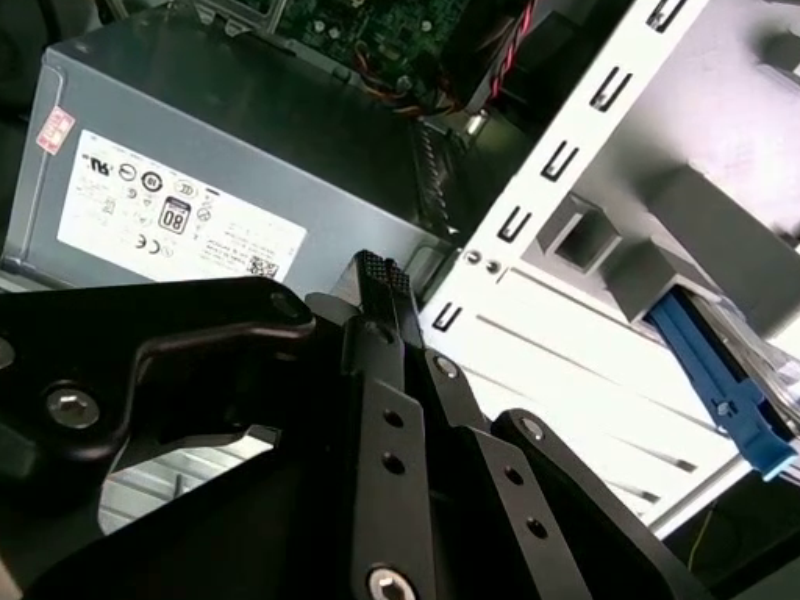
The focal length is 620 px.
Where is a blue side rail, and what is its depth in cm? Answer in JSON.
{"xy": [722, 388], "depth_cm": 28.3}
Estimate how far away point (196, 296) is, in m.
0.105
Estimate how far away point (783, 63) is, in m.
0.293
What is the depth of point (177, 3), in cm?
27.7
